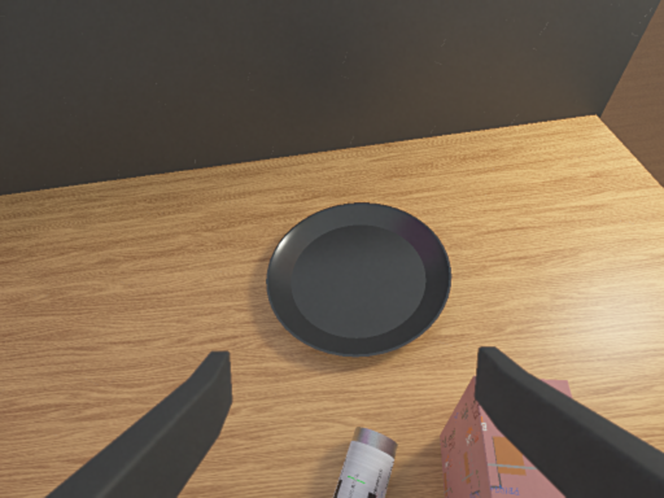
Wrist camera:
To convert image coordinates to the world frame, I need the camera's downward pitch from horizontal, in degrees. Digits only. 52
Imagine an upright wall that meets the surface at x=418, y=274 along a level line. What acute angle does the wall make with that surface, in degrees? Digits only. 89
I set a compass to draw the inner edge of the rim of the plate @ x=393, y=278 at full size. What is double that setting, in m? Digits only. 0.27
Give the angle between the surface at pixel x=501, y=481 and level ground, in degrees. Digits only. 0
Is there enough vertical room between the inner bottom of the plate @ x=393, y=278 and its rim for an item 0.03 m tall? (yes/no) No.
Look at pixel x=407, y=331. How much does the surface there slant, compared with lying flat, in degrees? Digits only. 32
